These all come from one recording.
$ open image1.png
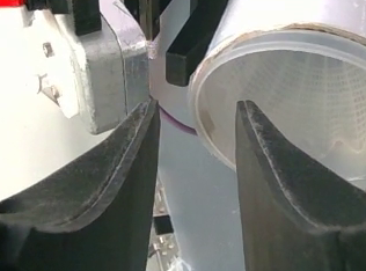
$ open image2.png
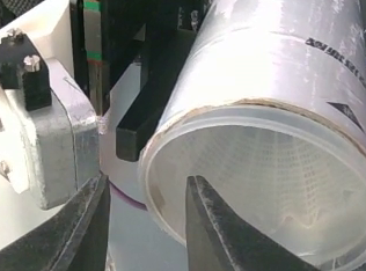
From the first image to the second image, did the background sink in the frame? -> yes
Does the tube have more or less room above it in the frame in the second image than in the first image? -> more
